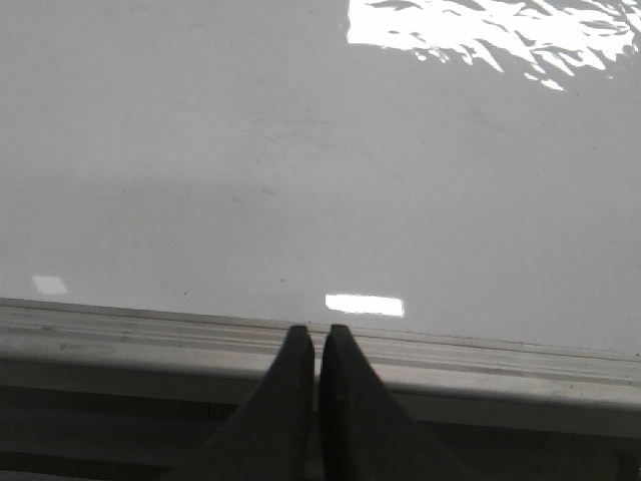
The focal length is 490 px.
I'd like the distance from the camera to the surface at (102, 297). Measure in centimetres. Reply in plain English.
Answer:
From the lens, the surface at (102, 297) is about 18 cm away.
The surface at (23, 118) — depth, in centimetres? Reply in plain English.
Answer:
Measured from the camera, the surface at (23, 118) is 18 cm away.
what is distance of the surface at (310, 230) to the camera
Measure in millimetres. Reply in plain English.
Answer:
The surface at (310, 230) is at a depth of 184 mm.
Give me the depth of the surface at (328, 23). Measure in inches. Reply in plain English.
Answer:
The distance between the lens and the surface at (328, 23) is 7 in.
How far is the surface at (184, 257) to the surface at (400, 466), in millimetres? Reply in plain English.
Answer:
Between the surface at (184, 257) and the surface at (400, 466), the distance is 133 mm.
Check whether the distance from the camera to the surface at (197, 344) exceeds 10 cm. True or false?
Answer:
True
